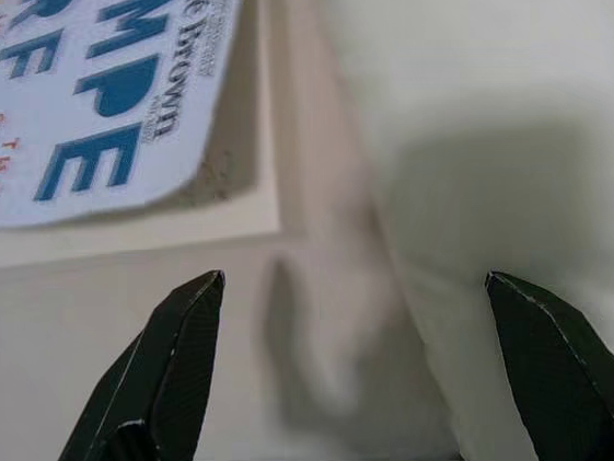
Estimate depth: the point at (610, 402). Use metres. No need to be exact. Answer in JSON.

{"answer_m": 0.07}

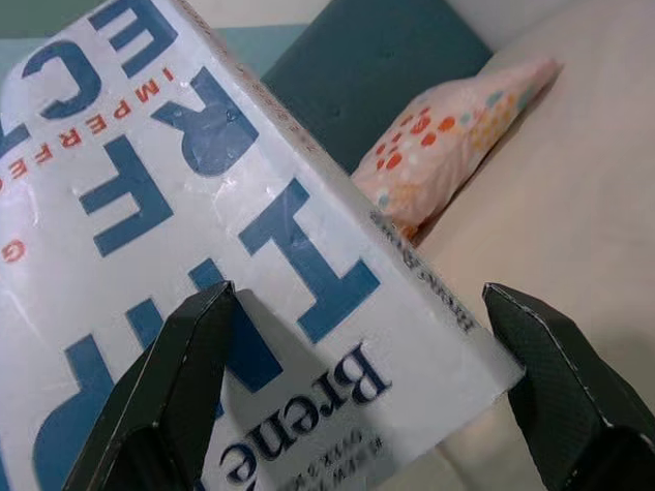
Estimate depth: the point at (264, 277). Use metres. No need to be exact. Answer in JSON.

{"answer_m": 0.11}

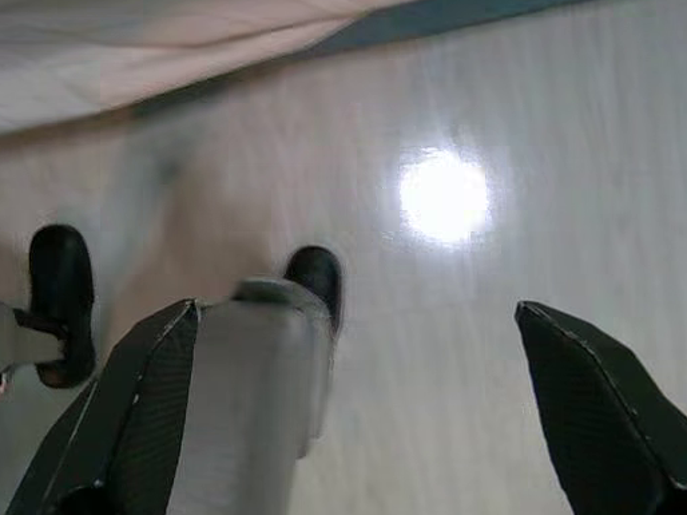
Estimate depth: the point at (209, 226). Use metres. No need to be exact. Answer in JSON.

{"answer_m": 0.62}

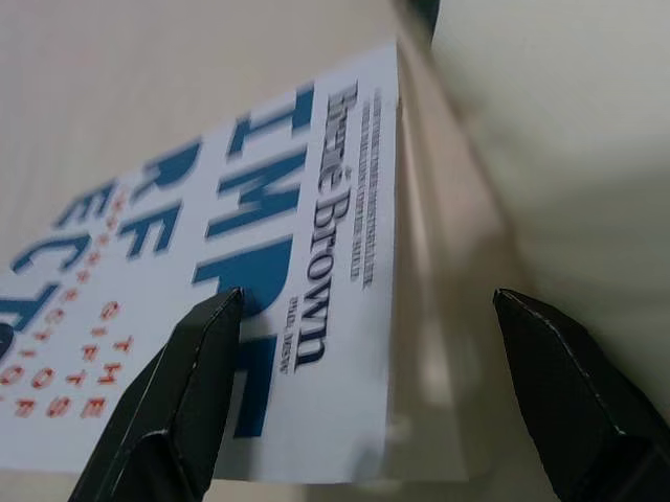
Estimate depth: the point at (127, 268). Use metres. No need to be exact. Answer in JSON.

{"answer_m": 0.16}

